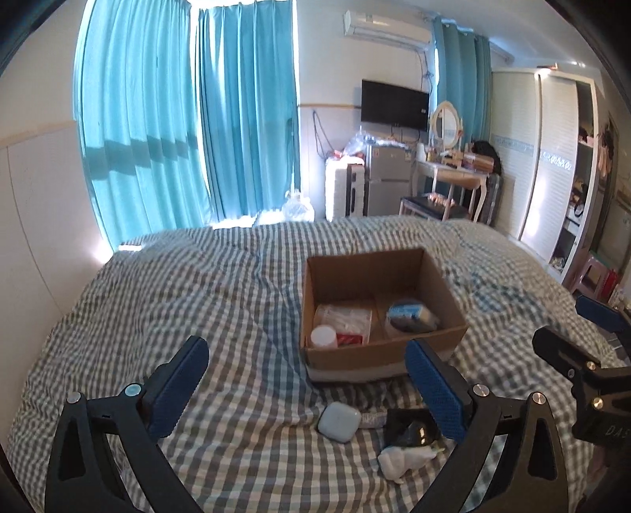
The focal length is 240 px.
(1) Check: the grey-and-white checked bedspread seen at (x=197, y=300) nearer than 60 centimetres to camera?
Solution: Yep.
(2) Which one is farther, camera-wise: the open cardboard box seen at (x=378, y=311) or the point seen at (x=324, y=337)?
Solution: The open cardboard box.
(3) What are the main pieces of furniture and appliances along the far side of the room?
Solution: There is a wall-mounted TV, an air conditioner, a small fridge, a dressing table with an oval mirror, and a wardrobe with sliding doors.
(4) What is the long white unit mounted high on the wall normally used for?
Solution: Cooling the room's air
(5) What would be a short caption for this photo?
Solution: Robot grippers over a bed in a bedroom
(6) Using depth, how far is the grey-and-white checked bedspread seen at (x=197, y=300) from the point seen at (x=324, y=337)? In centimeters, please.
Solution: 24.2 centimetres.
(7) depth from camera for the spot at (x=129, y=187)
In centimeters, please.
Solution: 90.3 centimetres.
